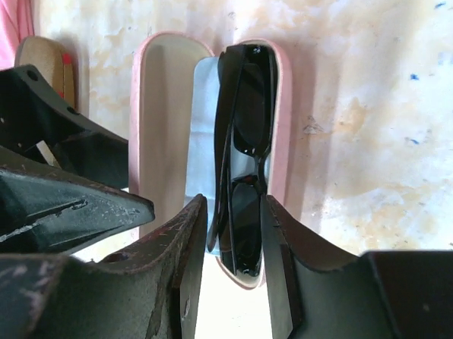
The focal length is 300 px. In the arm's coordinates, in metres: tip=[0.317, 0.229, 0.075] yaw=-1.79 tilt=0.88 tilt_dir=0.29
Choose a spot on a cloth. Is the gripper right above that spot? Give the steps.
Cloth: pixel (16, 17)
Where the gripper would land: (252, 192)
Error right in the picture ~ -0.291 m
Error up in the picture ~ 0.144 m
Picture right, in the arm's axes = (cos(yaw), sin(yaw)) = (cos(-1.79), sin(-1.79)) = (-0.217, -0.976)
Picture up, in the arm's axes = (-sin(yaw), cos(yaw)) = (0.976, -0.217)
Move = error right * picture right + error up * picture up = -0.291 * (-0.217, -0.976) + 0.144 * (0.976, -0.217) = (0.204, 0.253) m
New position = tip + move = (0.317, 0.229) + (0.204, 0.253) = (0.521, 0.482) m
Distance to move = sqrt(0.204**2 + 0.253**2) = 0.325 m
Lined up (within 0.02 m)? 0.325 >= 0.02, so no
